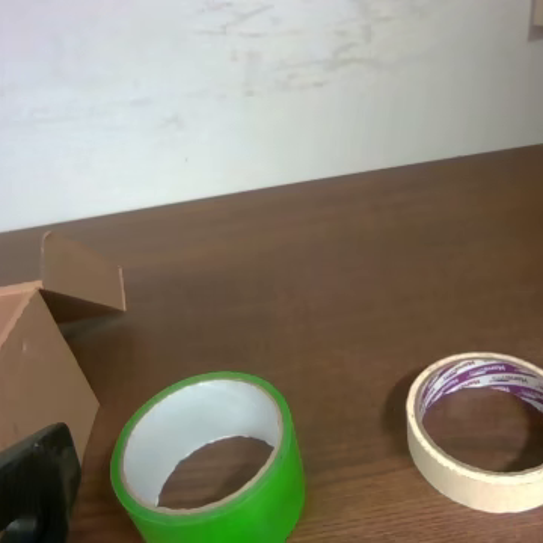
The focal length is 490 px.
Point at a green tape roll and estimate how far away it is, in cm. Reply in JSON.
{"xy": [217, 406], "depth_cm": 28.0}
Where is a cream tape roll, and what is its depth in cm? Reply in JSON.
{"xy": [489, 490], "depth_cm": 23.1}
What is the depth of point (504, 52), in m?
0.561
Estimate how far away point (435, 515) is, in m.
0.244
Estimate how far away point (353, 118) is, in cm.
58.3
